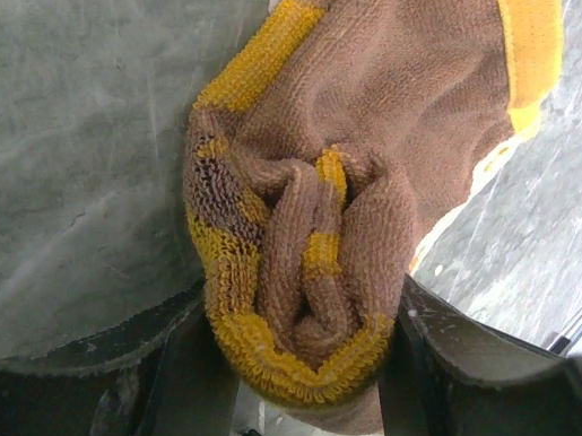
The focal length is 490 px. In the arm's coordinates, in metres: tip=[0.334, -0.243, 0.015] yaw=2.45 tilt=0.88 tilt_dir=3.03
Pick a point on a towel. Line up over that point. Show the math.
Towel: at (392, 73)
Spot straight below the gripper: (276, 240)
Offset right in the picture ≈ 0.025 m
Offset up in the picture ≈ 0.054 m
Picture right, in the arm's axes = (cos(yaw), sin(yaw)) = (cos(2.45), sin(2.45)) = (-0.770, 0.638)
Picture up, in the arm's axes = (-sin(yaw), cos(yaw)) = (-0.638, -0.770)
Move = offset right × picture right + offset up × picture up = 0.025 × (-0.770, 0.638) + 0.054 × (-0.638, -0.770) = (-0.054, -0.026) m
New position = tip + move = (0.334, -0.243) + (-0.054, -0.026) = (0.280, -0.269) m
Distance to move = √((-0.054)² + (-0.026)²) = 0.060 m
Lined up before the move (within 0.02 m)? 0.060 ≥ 0.02, so no
